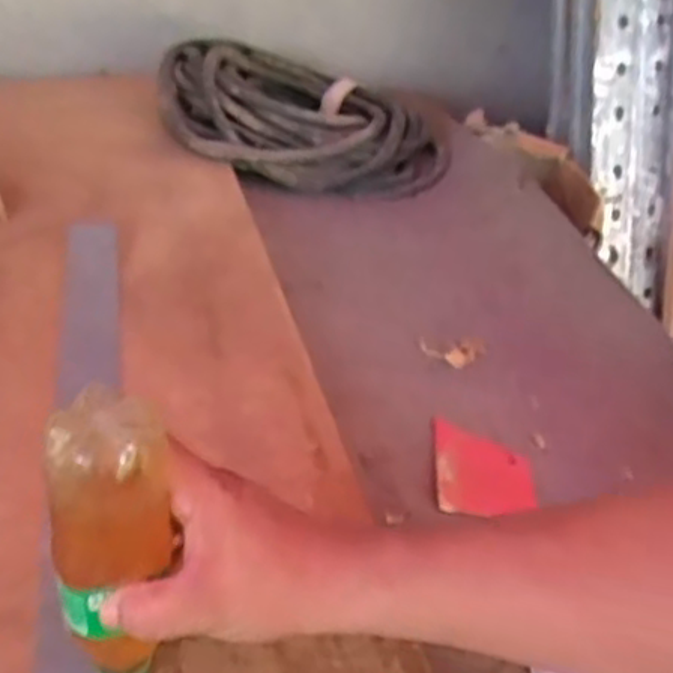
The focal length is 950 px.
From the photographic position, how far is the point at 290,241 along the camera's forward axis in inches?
39.22

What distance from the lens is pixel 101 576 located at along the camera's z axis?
0.451 meters

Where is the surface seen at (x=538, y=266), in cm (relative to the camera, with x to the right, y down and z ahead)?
(20.9, -7.4, 99.0)

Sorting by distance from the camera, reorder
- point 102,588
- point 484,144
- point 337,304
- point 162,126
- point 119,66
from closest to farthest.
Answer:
point 102,588
point 337,304
point 162,126
point 484,144
point 119,66

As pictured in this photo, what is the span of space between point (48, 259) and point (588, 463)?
20.73 inches

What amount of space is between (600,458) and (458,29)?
897 mm

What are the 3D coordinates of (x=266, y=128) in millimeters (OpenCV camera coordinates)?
(-85, -254, 1131)

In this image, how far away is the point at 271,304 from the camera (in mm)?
848

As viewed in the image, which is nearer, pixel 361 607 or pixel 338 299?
pixel 361 607

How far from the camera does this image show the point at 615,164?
125.7 centimetres

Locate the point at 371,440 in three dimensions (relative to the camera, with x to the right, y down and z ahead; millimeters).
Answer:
(27, 81, 755)

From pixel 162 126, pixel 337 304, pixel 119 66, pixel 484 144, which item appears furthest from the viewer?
pixel 119 66

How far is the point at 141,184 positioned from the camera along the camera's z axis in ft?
3.491

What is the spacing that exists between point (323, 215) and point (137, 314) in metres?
0.328

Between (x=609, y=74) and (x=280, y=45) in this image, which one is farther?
(x=280, y=45)

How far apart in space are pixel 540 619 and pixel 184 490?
17.8 centimetres

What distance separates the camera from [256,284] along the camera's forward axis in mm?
873

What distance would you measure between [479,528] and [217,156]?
2.401 ft

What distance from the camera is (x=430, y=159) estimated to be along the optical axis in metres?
1.286

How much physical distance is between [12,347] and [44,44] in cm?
74.3

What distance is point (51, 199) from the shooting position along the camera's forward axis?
1.018m

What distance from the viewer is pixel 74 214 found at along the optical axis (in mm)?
1000

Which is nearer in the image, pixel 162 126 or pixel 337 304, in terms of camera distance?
pixel 337 304
